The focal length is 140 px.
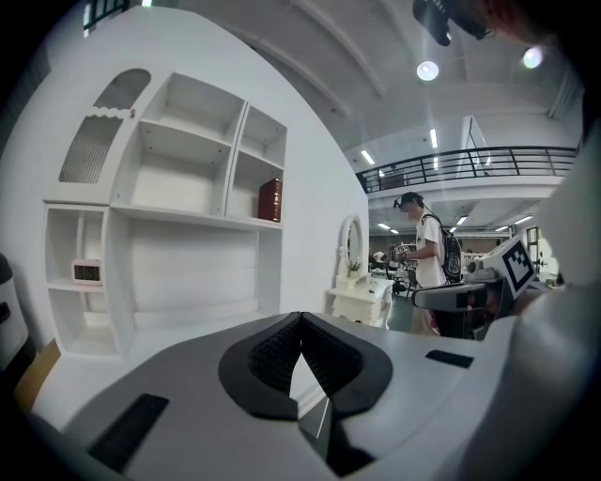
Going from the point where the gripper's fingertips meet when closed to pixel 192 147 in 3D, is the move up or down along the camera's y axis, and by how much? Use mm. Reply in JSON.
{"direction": "up", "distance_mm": 472}

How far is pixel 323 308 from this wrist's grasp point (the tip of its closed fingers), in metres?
1.404

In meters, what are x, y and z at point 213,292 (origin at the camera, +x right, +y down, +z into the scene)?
(-0.485, 0.283, 0.694)

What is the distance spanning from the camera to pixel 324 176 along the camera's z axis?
1395 millimetres

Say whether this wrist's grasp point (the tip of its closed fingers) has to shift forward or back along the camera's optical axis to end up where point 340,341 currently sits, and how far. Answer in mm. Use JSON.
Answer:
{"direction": "back", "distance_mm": 47}

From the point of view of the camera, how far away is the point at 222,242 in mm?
739

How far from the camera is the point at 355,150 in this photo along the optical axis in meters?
4.189

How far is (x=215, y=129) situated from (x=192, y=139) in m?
0.347

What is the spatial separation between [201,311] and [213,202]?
58.4cm

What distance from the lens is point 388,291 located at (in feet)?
5.006

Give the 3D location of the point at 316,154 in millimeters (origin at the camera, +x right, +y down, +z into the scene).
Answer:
(165, -900, 1323)

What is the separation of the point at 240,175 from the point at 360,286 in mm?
1530

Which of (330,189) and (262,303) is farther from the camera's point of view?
(330,189)

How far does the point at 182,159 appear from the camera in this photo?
535 mm

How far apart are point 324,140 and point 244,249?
4.983ft

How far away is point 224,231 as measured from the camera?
749 mm

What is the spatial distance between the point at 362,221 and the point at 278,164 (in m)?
1.688

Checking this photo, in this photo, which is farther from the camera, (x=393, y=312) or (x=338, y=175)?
(x=393, y=312)

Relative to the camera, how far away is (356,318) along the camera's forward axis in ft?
3.777

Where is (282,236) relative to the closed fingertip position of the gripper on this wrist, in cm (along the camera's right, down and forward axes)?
(-10.3, -8.2, 60.5)

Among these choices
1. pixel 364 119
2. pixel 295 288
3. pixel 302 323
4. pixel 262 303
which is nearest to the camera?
pixel 302 323

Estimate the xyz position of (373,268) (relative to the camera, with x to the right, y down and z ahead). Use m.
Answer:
(2.300, 0.841, 4.194)

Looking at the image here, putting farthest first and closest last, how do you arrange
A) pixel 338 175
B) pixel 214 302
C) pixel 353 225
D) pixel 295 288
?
pixel 353 225 > pixel 338 175 > pixel 295 288 > pixel 214 302

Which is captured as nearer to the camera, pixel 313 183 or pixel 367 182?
pixel 313 183

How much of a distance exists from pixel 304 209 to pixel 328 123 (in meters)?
4.283

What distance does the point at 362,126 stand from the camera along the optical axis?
135.85 inches

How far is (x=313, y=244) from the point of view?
1231mm
